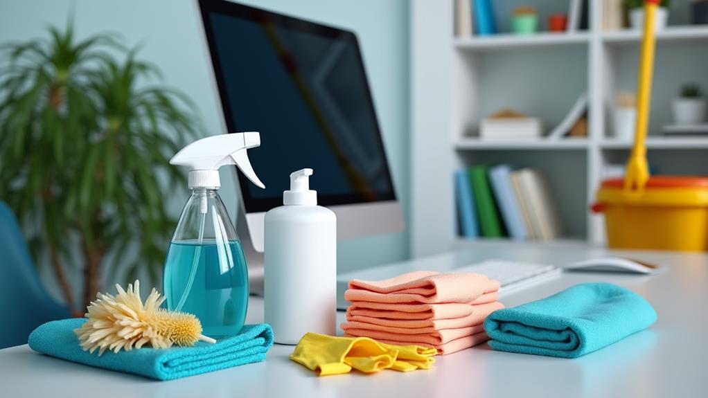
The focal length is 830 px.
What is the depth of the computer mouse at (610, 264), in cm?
154.6
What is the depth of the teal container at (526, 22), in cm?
325.6
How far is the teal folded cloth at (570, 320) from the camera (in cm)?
86.3
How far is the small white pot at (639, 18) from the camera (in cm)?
303.1
